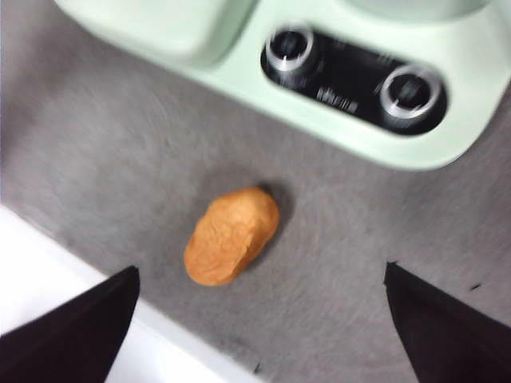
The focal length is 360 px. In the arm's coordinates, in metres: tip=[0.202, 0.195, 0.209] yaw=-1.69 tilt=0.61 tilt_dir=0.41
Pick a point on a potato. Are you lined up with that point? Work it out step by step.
Potato: pixel (231, 236)
Where the gripper would land, going straight down: (335, 257)
Gap right in the picture ≈ -0.072 m
Gap up in the picture ≈ 0.016 m
Picture right, in the arm's axes = (cos(yaw), sin(yaw)) = (cos(-1.69), sin(-1.69)) = (-0.119, -0.993)
Picture up, in the arm's axes = (-sin(yaw), cos(yaw)) = (0.993, -0.119)
Move = gap right · picture right + gap up · picture up = -0.072 · (-0.119, -0.993) + 0.016 · (0.993, -0.119) = (0.024, 0.070) m
Target = tip + move = (0.202, 0.195) + (0.024, 0.070) = (0.226, 0.265) m
Length of the move = √(0.024² + 0.070²) = 0.074 m
Lined up (within 0.02 m)? 0.074 ≥ 0.02, so no
